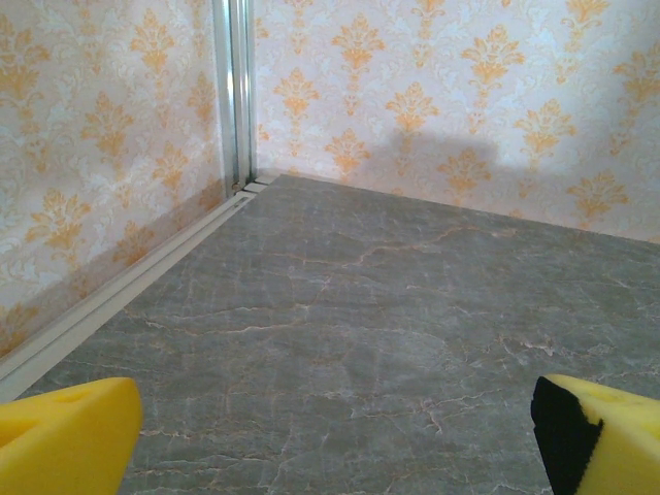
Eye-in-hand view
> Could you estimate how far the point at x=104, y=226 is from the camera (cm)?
~37.9 cm
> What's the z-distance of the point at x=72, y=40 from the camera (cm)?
~30.7 cm
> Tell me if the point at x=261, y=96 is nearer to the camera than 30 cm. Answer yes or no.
no
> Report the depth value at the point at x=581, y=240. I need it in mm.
~422 mm
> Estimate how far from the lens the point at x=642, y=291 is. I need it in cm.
~35.0 cm
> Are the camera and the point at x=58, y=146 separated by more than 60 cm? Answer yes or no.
no
